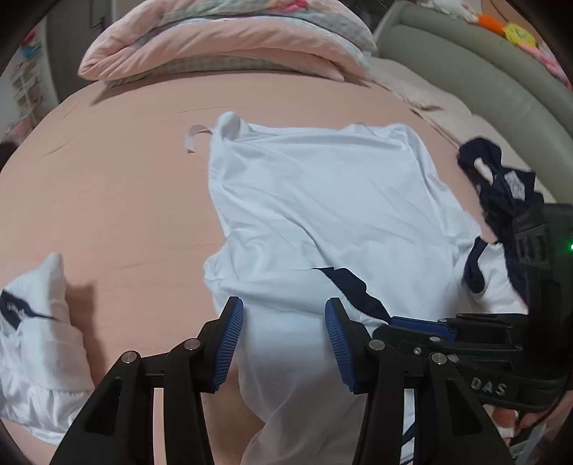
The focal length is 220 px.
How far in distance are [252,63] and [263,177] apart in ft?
1.84

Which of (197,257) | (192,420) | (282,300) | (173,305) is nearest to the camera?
(192,420)

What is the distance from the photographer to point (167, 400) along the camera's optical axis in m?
0.05

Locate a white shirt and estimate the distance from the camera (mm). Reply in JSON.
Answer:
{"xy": [322, 215], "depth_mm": 211}

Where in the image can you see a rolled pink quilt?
(222,39)

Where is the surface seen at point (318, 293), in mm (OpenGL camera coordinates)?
(21, -29, -126)

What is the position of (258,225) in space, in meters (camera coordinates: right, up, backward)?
(-0.021, 0.016, -0.178)

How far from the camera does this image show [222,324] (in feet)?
0.30

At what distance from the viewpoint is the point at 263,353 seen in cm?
11.3

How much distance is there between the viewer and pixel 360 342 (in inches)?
3.07

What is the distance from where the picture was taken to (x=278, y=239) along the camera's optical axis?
161 millimetres

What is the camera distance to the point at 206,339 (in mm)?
79

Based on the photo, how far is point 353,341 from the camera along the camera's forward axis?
0.08m

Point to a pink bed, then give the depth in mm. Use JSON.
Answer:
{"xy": [107, 200], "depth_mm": 202}

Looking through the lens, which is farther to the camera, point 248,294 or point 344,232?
point 344,232

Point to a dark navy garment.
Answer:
[501,186]

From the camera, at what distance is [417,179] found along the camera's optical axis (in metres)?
0.27

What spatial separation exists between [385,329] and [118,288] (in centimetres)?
21.7

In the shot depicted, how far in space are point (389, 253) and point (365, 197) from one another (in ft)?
0.27

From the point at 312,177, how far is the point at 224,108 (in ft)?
0.80

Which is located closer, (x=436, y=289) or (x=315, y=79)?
(x=436, y=289)
